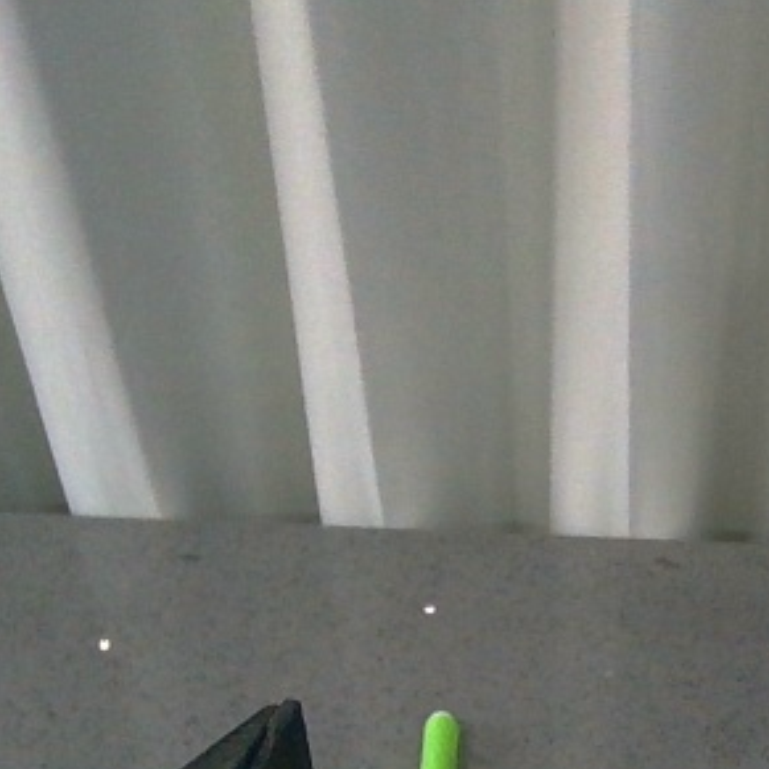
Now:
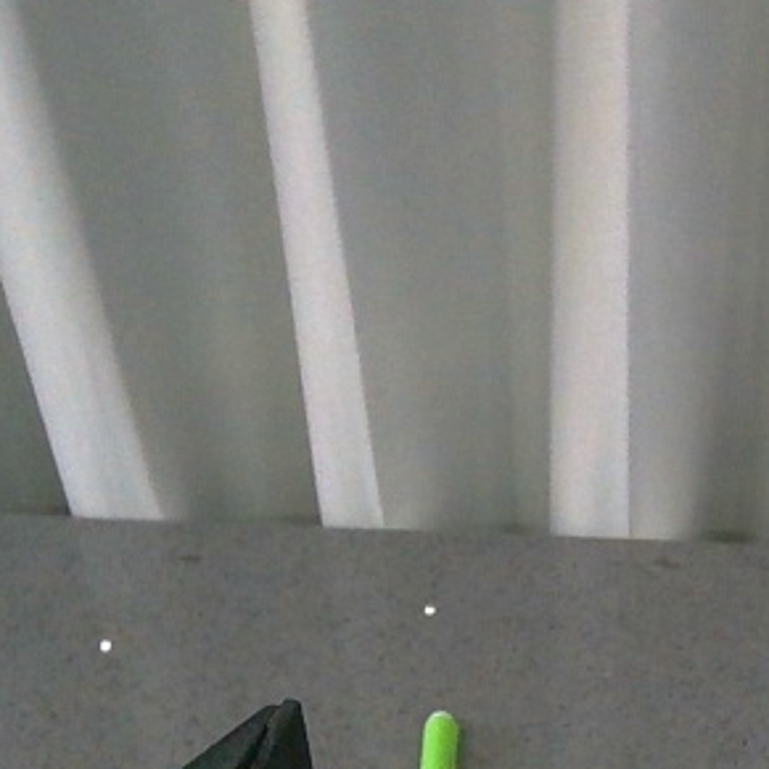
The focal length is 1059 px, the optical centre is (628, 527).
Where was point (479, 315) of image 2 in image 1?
[480, 314]
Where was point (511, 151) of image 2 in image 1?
[512, 150]
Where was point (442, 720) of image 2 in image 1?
[443, 720]
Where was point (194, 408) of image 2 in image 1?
[193, 406]
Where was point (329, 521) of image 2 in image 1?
[328, 520]
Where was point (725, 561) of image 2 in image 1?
[726, 561]
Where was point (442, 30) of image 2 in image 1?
[444, 27]
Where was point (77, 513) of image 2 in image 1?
[76, 512]
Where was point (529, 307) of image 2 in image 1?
[530, 306]
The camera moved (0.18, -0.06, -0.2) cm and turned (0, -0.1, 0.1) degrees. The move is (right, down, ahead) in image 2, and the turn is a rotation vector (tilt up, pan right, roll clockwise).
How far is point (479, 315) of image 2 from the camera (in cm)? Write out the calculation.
Match in image 1: (480, 314)
Lens distortion: small
Without the rotation = (480, 314) rotated by (0, 0.1, -0.1) degrees = (482, 314)
Shift in x = 482 - 479 = 3 px, too small to triangulate
Depth ≈ 62.3 cm
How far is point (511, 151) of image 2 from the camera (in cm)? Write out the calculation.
Match in image 1: (512, 150)
Lens distortion: small
Without the rotation = (512, 150) rotated by (0, 0.1, -0.1) degrees = (513, 150)
Shift in x = 513 - 511 = 2 px, too small to triangulate
Depth ≈ 56.9 cm
